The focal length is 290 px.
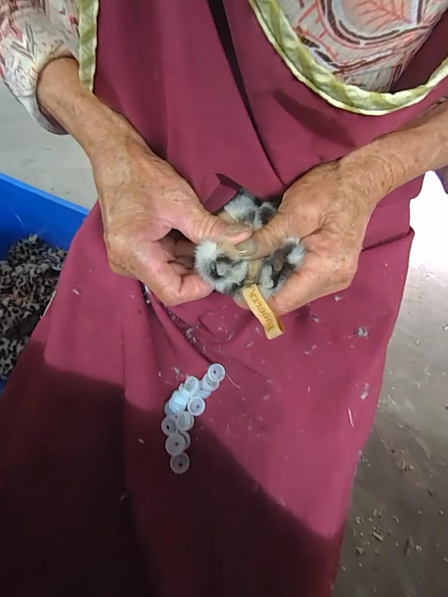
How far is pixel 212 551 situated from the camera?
0.750ft

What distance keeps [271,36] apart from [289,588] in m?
0.297

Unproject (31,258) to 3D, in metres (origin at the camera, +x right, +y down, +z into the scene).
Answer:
(-0.655, -0.136, 1.001)

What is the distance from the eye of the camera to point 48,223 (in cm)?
106.5

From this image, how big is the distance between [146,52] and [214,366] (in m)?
0.239

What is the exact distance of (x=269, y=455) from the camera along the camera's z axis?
8.59 inches

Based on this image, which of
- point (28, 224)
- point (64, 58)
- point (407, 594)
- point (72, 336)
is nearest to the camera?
point (64, 58)

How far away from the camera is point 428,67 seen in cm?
12.8

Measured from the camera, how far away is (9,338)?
86.6 cm

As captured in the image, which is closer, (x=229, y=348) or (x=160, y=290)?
(x=160, y=290)

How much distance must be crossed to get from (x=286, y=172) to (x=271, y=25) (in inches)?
3.19

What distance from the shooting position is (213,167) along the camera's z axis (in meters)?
0.167

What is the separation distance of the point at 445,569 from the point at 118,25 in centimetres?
104.6

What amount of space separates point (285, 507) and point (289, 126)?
0.240 metres

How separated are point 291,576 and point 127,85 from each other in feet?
1.063

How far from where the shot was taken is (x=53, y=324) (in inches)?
10.84

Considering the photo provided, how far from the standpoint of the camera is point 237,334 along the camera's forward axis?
10.51 inches

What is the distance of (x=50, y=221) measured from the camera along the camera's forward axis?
1.065 meters

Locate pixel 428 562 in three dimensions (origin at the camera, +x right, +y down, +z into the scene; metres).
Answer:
(0.459, 0.592, 0.662)

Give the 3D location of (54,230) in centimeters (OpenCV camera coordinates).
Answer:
(-62.0, -24.7, 107.9)

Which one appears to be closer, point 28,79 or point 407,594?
point 28,79

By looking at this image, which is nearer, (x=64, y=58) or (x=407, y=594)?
(x=64, y=58)

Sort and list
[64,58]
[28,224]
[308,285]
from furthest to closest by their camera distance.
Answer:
[28,224] > [64,58] > [308,285]
